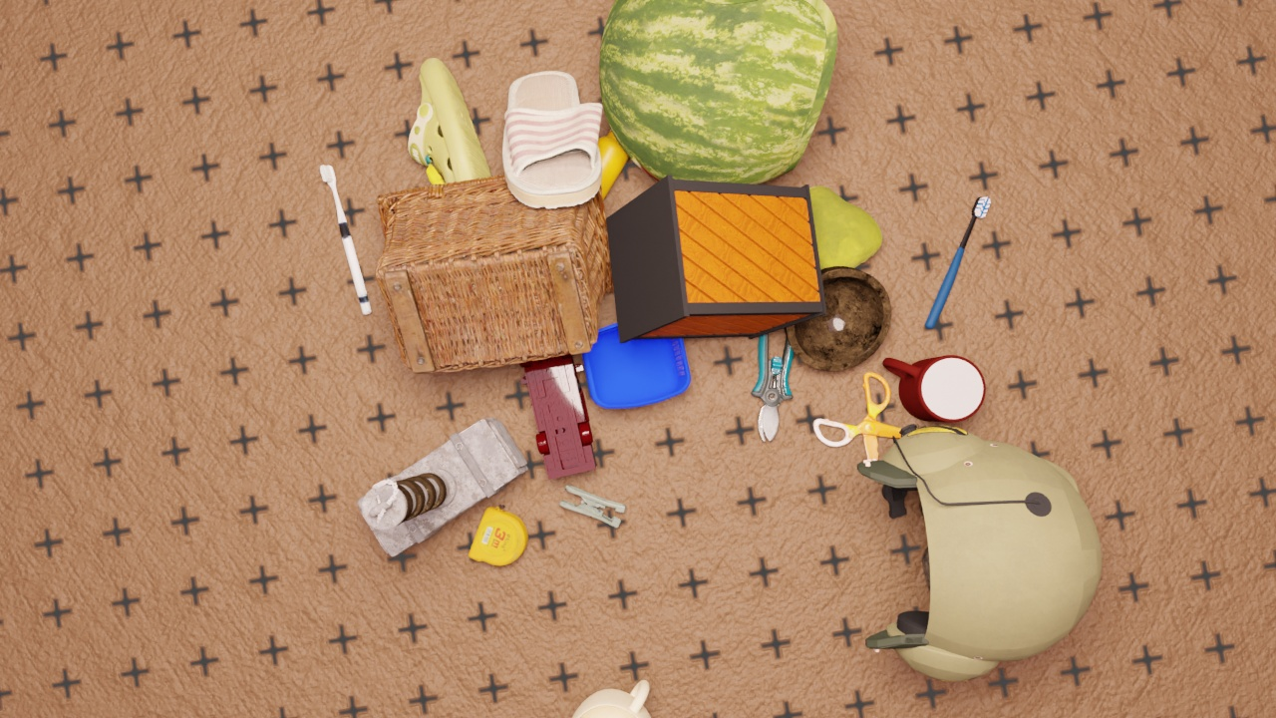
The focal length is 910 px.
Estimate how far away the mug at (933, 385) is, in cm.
102.9
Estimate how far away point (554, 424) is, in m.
1.019
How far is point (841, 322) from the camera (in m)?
1.015
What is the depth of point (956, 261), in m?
1.062
